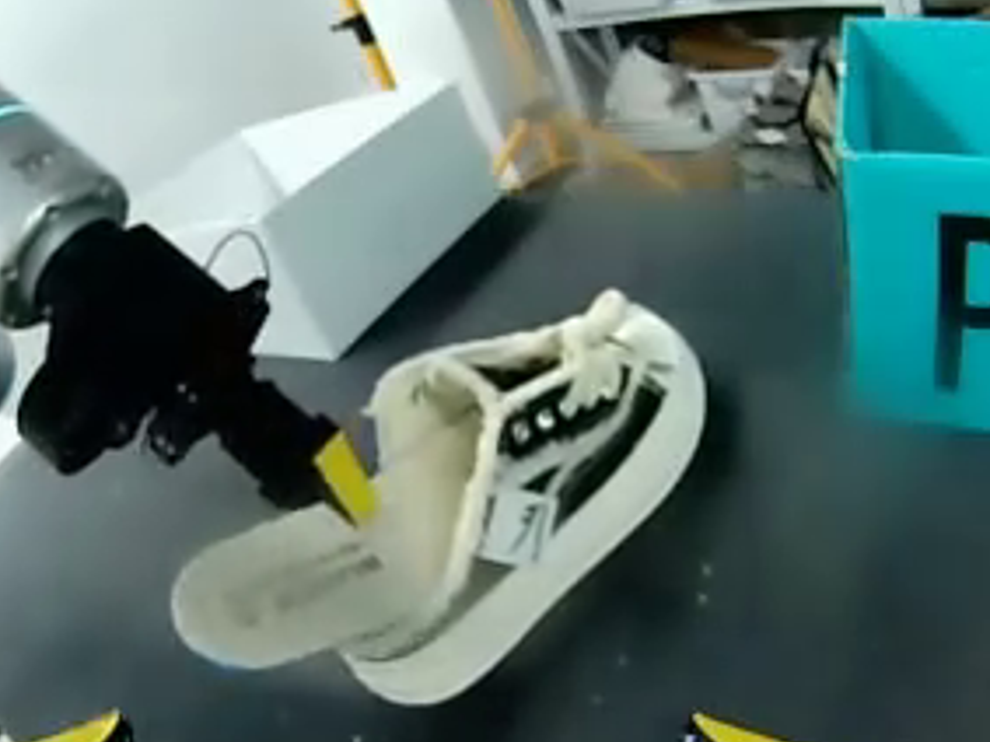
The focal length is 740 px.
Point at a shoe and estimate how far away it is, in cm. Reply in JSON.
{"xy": [529, 446], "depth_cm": 32.4}
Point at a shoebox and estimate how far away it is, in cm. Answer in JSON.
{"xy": [351, 194], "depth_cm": 59.2}
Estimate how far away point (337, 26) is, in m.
1.394
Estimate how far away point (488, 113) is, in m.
2.257
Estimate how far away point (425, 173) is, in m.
0.652
